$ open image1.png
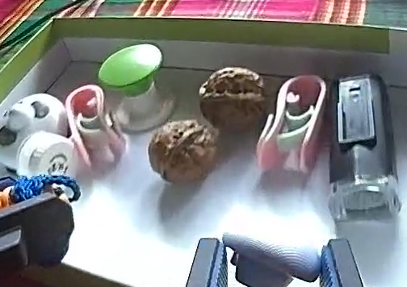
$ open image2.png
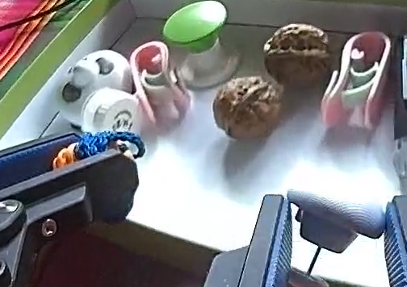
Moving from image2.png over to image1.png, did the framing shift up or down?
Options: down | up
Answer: up
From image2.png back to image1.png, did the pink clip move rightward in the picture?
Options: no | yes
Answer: no
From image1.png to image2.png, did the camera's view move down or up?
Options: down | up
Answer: down
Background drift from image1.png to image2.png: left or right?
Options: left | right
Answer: right
